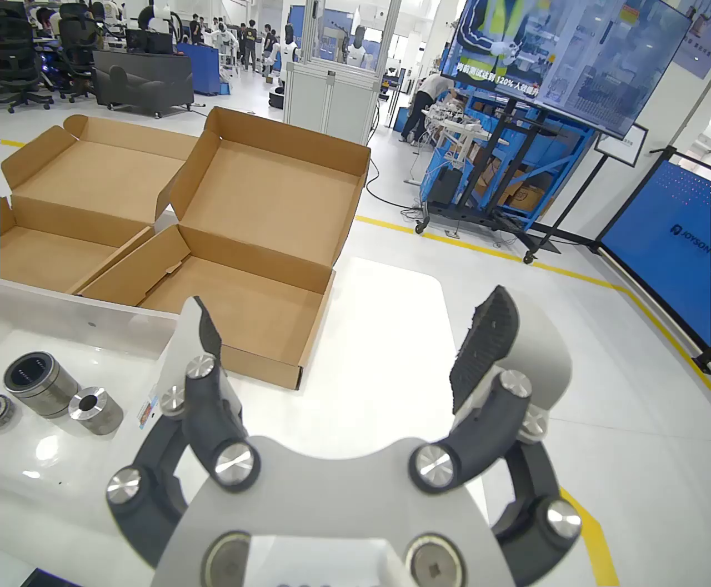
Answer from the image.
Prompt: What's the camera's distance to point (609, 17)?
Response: 1.189 meters

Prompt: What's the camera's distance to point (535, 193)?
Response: 2.134 meters

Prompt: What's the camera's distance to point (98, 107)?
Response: 2.568 meters

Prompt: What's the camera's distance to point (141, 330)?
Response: 0.328 meters

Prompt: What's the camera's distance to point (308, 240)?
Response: 0.492 meters

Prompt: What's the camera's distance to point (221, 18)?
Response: 4.035 meters

